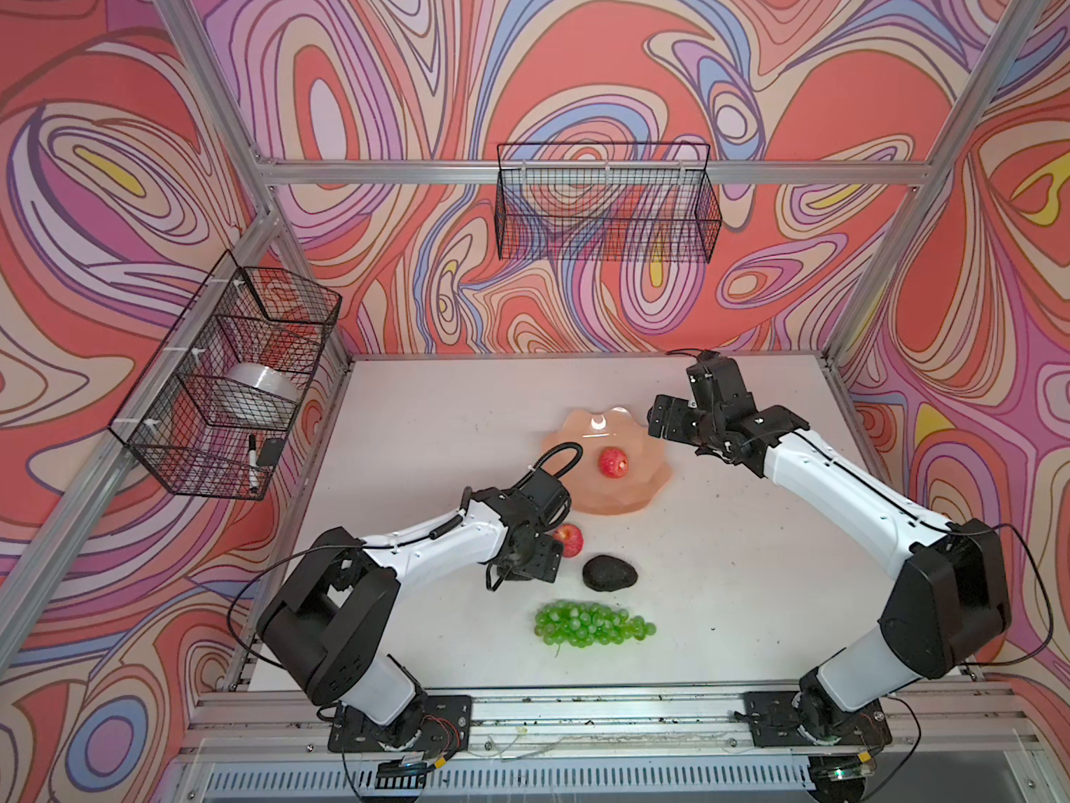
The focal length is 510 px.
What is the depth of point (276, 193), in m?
0.941
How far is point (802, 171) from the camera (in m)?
1.364
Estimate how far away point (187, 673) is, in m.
0.748
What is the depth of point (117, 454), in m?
0.604
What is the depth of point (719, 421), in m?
0.674
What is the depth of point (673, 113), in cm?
88.0
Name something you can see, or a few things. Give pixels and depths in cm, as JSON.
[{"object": "aluminium frame post", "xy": [956, 132], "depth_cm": 86.4}, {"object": "green grape bunch", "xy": [565, 622], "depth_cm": 79.6}, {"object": "silver tape roll", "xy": [277, 381], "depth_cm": 75.0}]
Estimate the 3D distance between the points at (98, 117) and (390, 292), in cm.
56.0
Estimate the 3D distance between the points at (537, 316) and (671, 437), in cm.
53.9
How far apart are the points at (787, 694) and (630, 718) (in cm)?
23.8
